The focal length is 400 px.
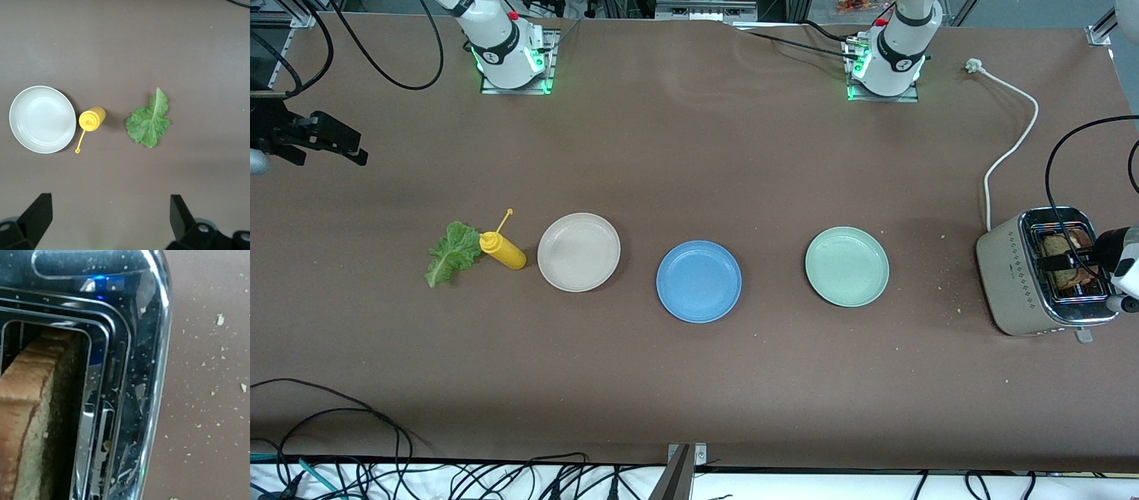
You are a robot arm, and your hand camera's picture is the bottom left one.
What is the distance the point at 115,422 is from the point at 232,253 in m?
0.213

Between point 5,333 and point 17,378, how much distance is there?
2.0 cm

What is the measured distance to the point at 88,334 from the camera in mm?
160

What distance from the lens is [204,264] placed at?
32.6cm

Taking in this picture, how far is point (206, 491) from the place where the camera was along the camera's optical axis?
0.395 metres

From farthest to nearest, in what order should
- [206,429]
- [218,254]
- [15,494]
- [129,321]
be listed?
[206,429], [218,254], [129,321], [15,494]

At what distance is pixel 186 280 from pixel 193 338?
49 mm

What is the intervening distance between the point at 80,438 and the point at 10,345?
5.1 centimetres

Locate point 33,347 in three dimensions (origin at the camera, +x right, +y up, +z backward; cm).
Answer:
(-4.2, 1.2, -17.8)

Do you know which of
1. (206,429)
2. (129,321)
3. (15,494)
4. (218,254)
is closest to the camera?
(15,494)

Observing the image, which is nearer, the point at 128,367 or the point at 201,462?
the point at 128,367

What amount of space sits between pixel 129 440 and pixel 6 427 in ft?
0.197

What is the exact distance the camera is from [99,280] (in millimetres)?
151

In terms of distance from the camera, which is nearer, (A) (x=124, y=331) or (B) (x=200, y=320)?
(A) (x=124, y=331)

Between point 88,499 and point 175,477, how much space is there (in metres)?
0.219

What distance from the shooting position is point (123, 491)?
0.185m

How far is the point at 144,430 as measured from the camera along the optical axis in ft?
0.577

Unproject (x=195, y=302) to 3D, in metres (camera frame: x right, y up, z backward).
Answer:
(0.059, 0.061, -0.336)

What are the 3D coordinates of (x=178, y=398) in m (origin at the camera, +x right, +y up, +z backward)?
(0.048, -0.022, -0.364)

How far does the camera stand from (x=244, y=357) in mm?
352

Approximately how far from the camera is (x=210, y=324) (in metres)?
0.342

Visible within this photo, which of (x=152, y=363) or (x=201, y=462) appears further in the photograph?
(x=201, y=462)

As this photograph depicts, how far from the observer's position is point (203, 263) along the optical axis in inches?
12.84
